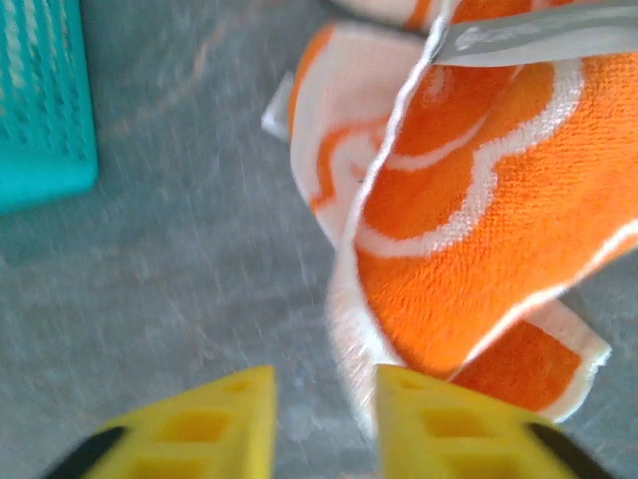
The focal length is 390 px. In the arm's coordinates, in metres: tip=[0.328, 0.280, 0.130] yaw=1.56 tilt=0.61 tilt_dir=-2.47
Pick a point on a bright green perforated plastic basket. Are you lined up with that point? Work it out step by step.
Bright green perforated plastic basket: at (47, 132)
Where the gripper would land if it went straight down: (413, 308)
Gap right in the picture ~ -0.209 m
Gap up in the picture ~ 0.100 m
Picture right, in the arm's axes = (cos(yaw), sin(yaw)) = (cos(1.56), sin(1.56)) = (0.011, 1.000)
Picture up, in the arm's axes = (-sin(yaw), cos(yaw)) = (-1.000, 0.011)
Move = gap right * picture right + gap up * picture up = -0.209 * (0.011, 1.000) + 0.100 * (-1.000, 0.011) = (-0.102, -0.208) m
Goal = tip + move = (0.328, 0.280) + (-0.102, -0.208) = (0.226, 0.072) m
Distance to move = sqrt((-0.102)**2 + (-0.208)**2) = 0.232 m
Lined up (within 0.02 m)? 0.232 >= 0.02, so no
